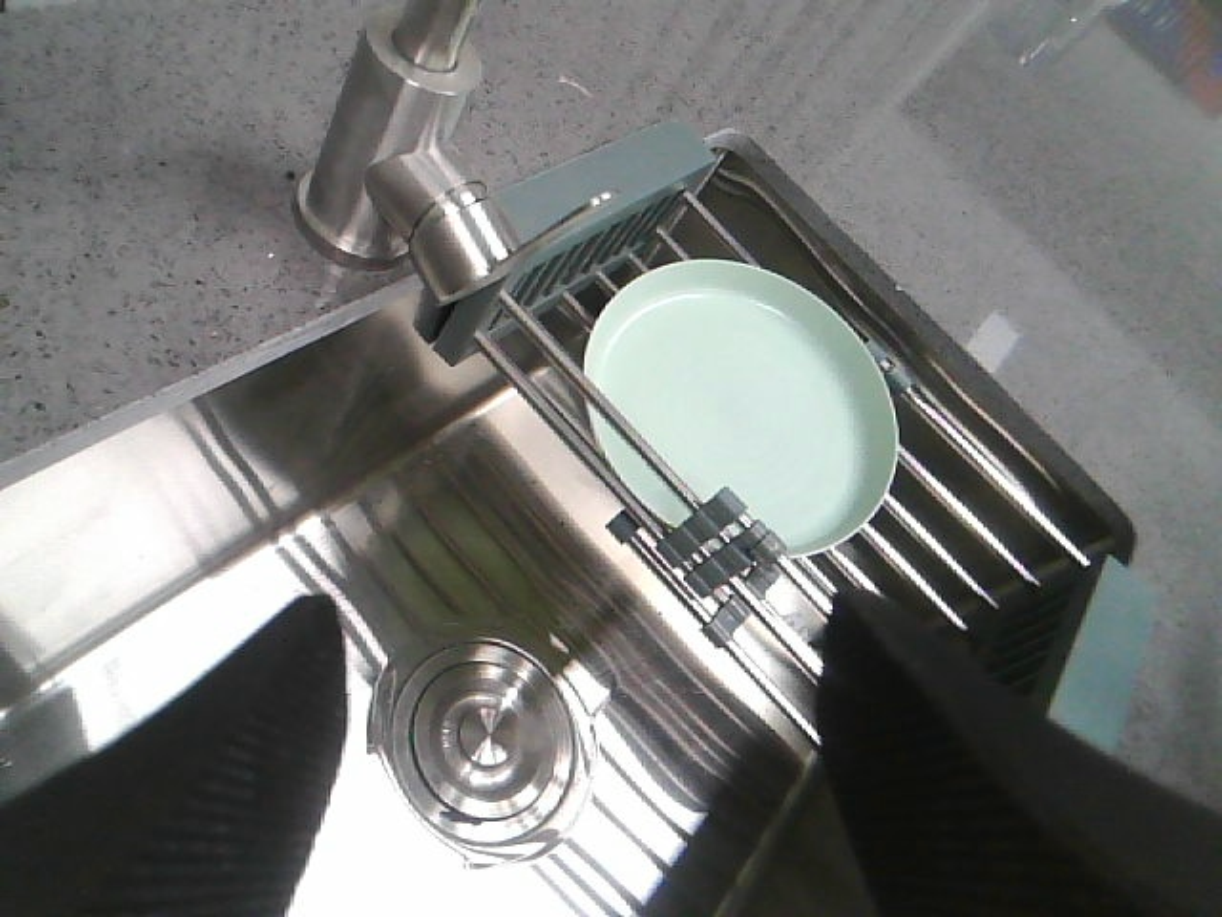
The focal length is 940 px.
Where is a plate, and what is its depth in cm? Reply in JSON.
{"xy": [745, 409], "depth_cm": 55.0}
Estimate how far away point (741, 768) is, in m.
0.587
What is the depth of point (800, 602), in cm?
57.7
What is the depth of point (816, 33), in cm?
75.6
